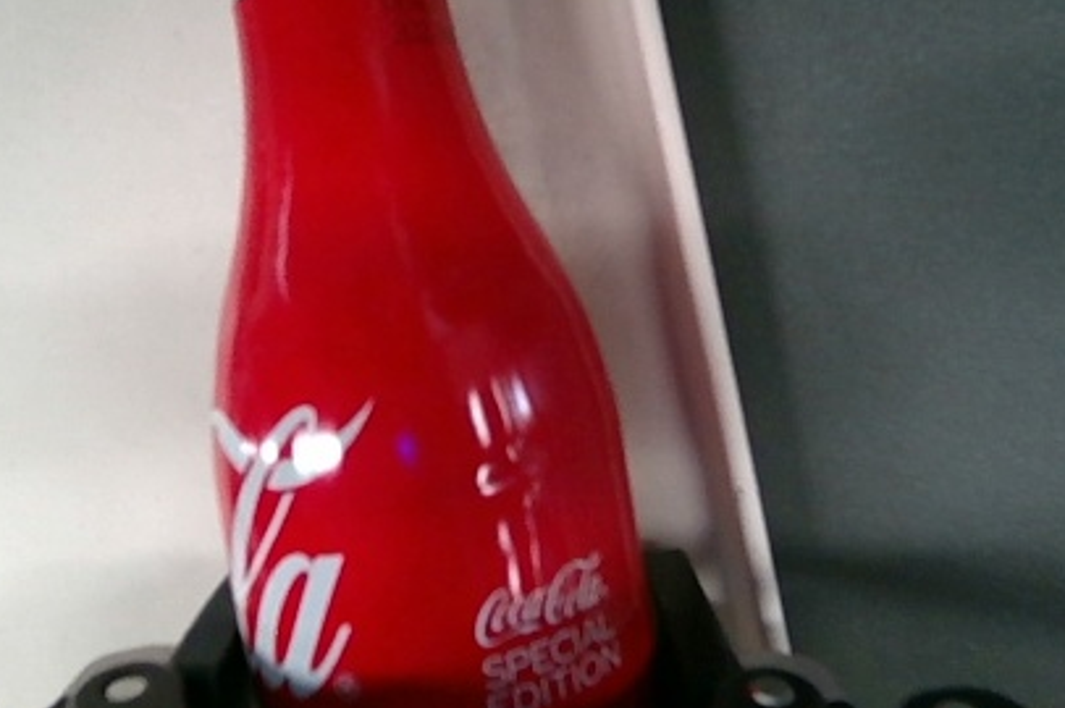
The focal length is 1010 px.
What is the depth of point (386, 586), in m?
0.11
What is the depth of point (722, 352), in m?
0.15
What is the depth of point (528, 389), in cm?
11.1
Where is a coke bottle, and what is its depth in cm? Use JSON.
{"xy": [436, 559], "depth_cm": 10.7}
